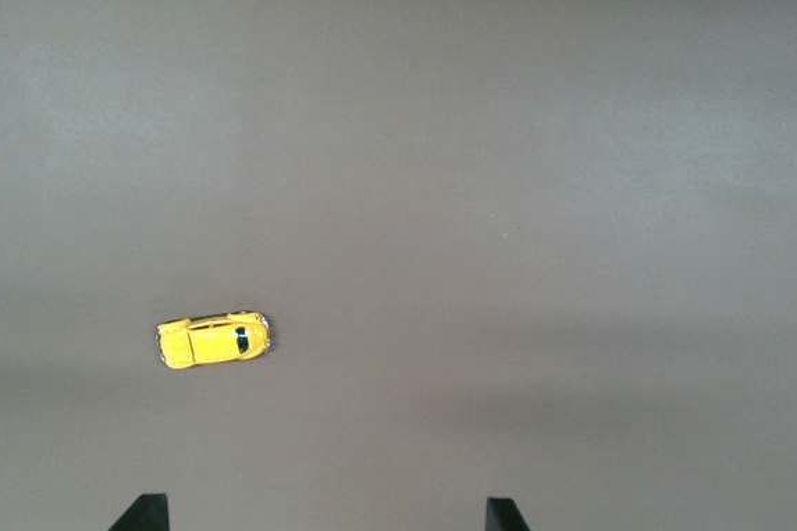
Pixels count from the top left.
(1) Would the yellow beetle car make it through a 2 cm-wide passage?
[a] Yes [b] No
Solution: [b] No
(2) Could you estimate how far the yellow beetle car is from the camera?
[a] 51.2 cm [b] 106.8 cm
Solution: [a] 51.2 cm
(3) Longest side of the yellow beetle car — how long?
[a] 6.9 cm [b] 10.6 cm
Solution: [b] 10.6 cm
